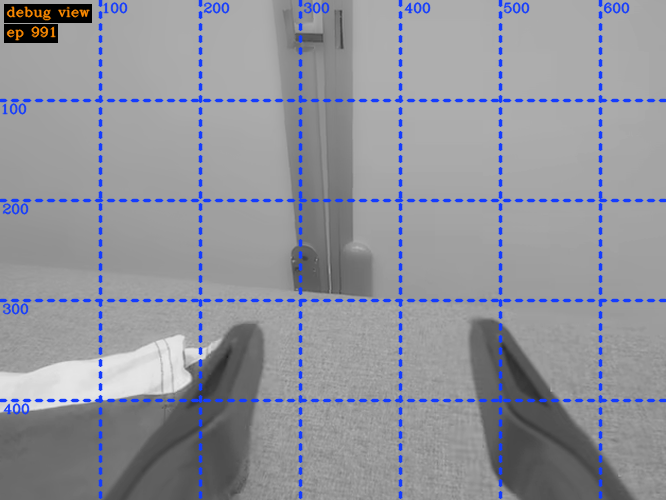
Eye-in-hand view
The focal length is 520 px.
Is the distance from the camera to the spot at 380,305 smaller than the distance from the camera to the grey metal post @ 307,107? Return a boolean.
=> True
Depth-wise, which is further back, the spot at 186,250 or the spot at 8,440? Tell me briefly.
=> The spot at 186,250 is more distant.
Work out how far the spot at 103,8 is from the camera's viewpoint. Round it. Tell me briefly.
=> Approximately 0.57 m.
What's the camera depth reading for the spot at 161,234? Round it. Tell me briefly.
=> Roughly 0.71 m from the viewpoint.
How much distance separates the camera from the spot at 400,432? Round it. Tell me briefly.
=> It's about 0.26 m away.
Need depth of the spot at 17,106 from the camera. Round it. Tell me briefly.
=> The camera is 0.65 m from the spot at 17,106.
